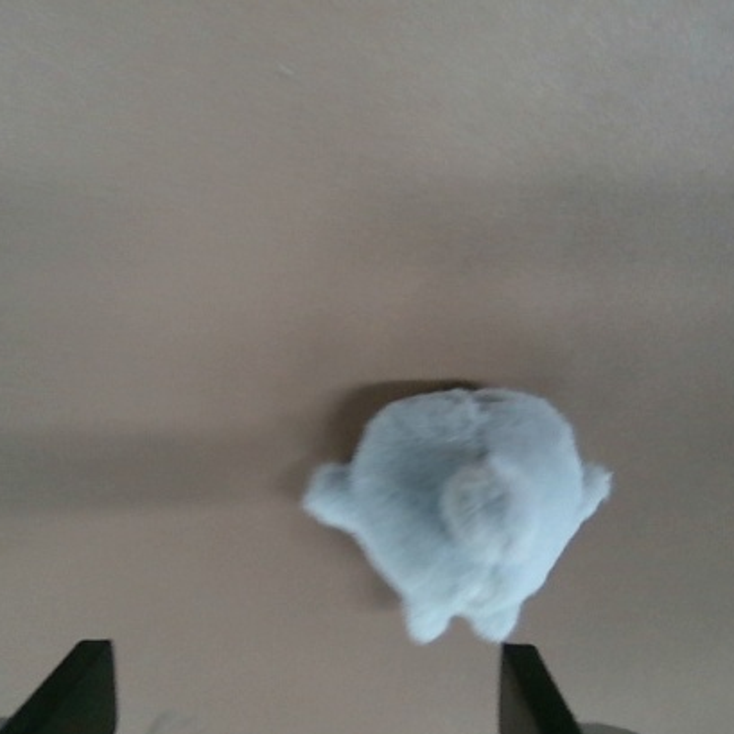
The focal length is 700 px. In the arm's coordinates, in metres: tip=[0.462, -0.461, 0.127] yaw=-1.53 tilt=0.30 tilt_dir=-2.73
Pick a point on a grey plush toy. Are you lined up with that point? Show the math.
Grey plush toy: pixel (465, 489)
Spot straight below the gripper: (288, 461)
Gap right in the picture ~ 0.058 m
Gap up in the picture ~ 0.012 m (as if seen from straight overhead; perspective puts the point's pixel below the landing spot)
Picture right, in the arm's axes = (cos(yaw), sin(yaw)) = (cos(-1.53), sin(-1.53)) = (0.041, -0.999)
Picture up, in the arm's axes = (-sin(yaw), cos(yaw)) = (0.999, 0.041)
Move = gap right * picture right + gap up * picture up = 0.058 * (0.041, -0.999) + 0.012 * (0.999, 0.041) = (0.014, -0.057) m
Goal = tip + move = (0.462, -0.461) + (0.014, -0.057) = (0.476, -0.518) m
Length of the move = sqrt(0.014**2 + (-0.057)**2) = 0.059 m
Lined up (within 0.02 m)? 0.059 >= 0.02, so no
